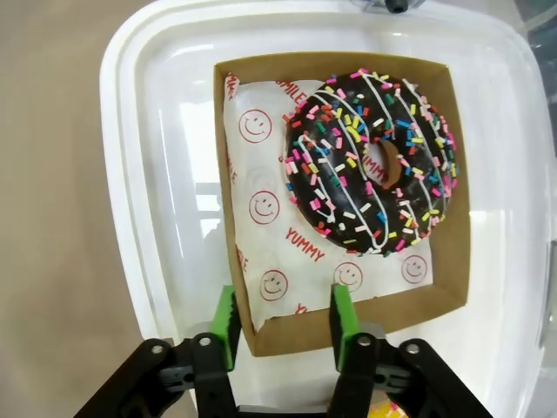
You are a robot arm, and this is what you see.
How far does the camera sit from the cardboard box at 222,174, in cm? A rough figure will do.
around 14 cm

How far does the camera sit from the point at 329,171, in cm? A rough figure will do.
around 13 cm

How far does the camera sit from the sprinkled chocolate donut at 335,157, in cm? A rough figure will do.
around 13 cm

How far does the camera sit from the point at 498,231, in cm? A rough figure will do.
around 20 cm

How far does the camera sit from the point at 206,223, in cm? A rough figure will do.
around 16 cm

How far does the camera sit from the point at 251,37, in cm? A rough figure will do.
around 16 cm

